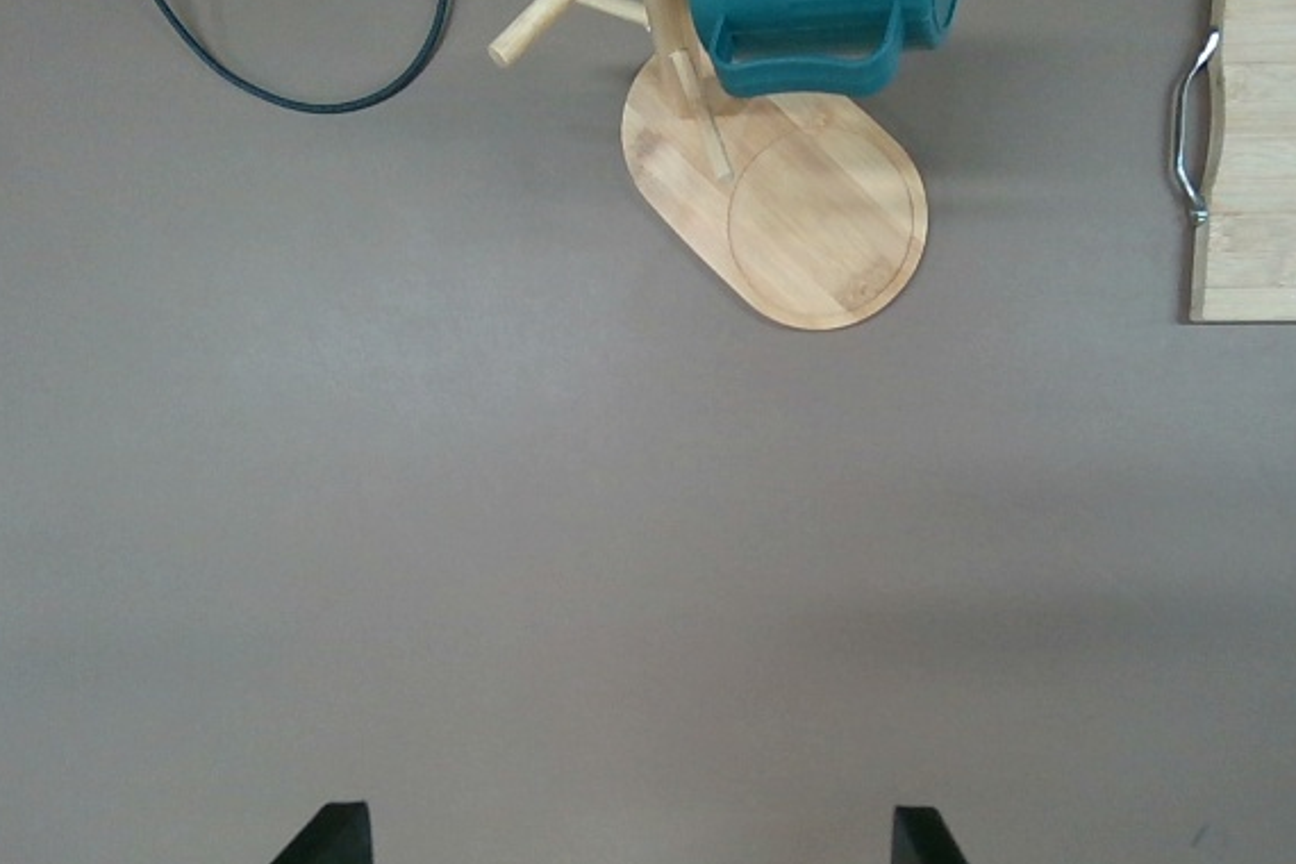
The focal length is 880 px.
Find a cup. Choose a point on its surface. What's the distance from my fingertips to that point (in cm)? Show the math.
Where the fingertips would meet: at (631, 859), depth ≈ 16.4 cm
Cup: at (828, 19), depth ≈ 34.8 cm
Ahead = object depth - fingertip depth = 34.8 - 16.4 = 18.4 cm
Right of the fingertips ≈ 6.7 cm
Down from the fingertips ≈ -26.4 cm
Total distance = √(ahead² + right² + down²) = √(18.4² + 6.7² + (-26.4)²) = 32.9 cm
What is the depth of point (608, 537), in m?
0.616
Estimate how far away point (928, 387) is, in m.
0.591
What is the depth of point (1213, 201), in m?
0.551
